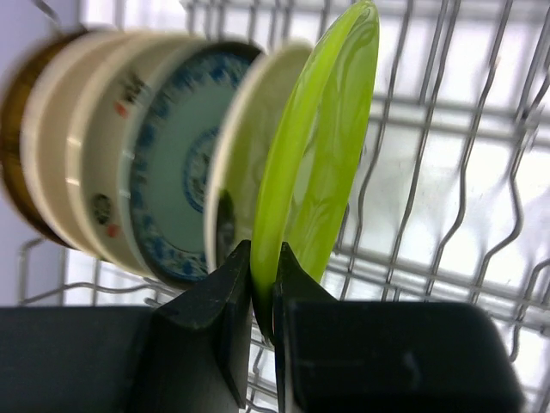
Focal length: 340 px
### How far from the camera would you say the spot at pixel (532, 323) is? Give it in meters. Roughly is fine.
approximately 0.22 m

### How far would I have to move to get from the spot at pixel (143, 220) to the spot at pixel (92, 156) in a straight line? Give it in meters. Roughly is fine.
approximately 0.04 m

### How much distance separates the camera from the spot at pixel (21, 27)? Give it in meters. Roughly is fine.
approximately 0.31 m

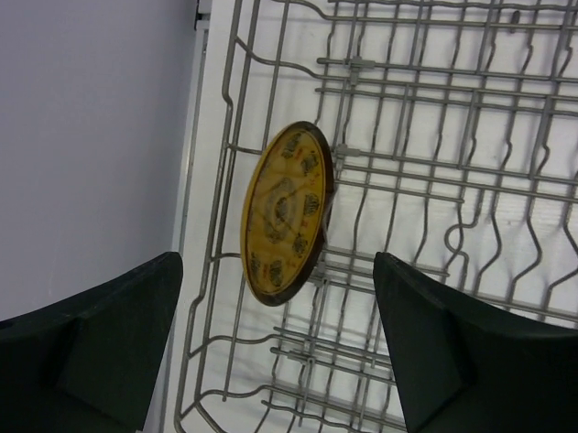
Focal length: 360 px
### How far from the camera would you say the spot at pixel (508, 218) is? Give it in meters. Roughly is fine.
approximately 0.31 m

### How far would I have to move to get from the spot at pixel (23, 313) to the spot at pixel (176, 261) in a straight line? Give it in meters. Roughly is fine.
approximately 0.22 m

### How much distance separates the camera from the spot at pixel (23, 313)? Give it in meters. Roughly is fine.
approximately 0.28 m

